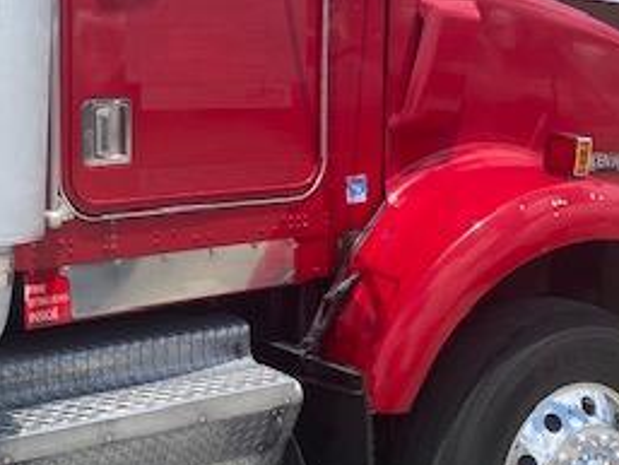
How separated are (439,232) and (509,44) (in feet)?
2.58

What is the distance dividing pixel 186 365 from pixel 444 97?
1124mm

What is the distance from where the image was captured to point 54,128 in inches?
114

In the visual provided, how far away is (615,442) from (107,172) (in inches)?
65.9

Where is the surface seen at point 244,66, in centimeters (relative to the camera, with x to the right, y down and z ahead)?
(-17, -43, 324)

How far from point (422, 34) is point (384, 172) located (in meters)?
0.41

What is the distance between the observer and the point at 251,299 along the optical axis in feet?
12.0

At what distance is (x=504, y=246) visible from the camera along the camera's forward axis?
11.3 feet

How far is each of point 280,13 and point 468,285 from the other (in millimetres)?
864

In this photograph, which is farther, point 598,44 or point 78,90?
point 598,44

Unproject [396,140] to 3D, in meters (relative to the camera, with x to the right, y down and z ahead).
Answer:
(0.25, -0.26, 3.67)

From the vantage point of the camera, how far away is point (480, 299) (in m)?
3.64

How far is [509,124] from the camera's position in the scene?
3.98m

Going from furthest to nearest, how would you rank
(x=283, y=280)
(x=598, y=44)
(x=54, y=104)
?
(x=598, y=44), (x=283, y=280), (x=54, y=104)

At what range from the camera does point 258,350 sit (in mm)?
3635

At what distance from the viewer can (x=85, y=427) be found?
2923 millimetres

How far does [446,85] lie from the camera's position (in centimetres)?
375

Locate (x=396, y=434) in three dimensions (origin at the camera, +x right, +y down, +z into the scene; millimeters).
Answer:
(233, 548, 3566)

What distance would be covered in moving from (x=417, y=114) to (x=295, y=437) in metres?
0.99

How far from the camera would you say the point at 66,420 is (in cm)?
294

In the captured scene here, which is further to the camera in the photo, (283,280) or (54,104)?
(283,280)

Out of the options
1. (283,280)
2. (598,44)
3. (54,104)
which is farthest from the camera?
(598,44)

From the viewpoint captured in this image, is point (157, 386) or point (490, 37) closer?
point (157, 386)
